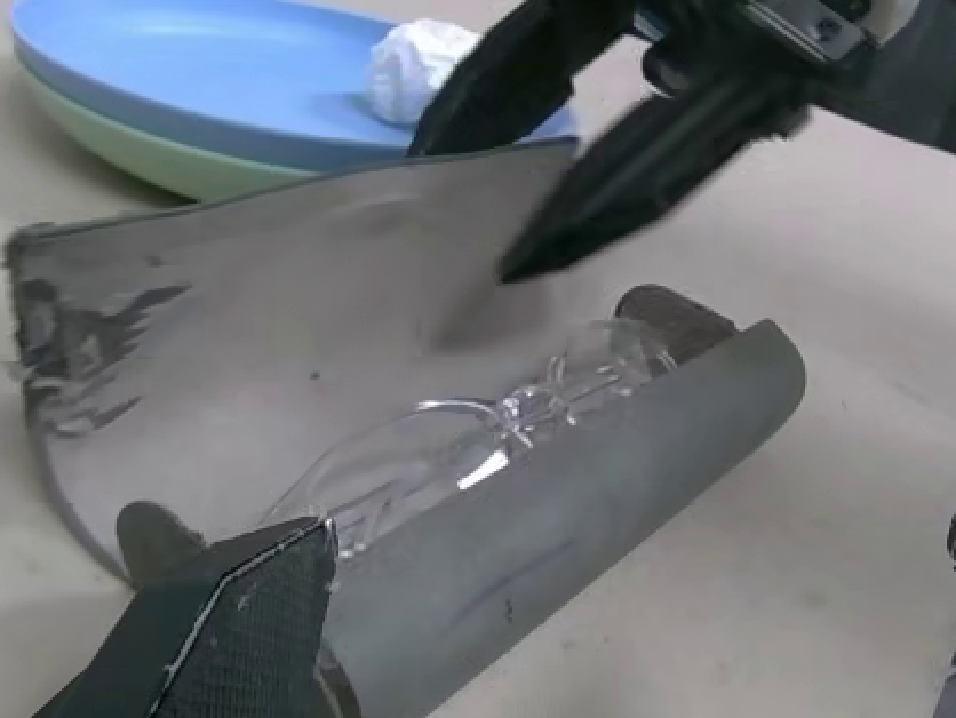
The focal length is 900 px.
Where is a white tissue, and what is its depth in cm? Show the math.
Location: (417, 56)
Endpoints: (375, 112), (441, 24)
Apparent size = √((441 − 375)² + (112 − 24)²) = 110 px
Real size ≈ 3.7 cm
Distance from the camera = focal length × real size ÷ apparent size = 900 × 3.7 ÷ 110 = 30.3 cm
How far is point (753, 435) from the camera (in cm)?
22.8
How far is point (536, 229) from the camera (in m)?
0.199
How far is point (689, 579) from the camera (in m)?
0.193
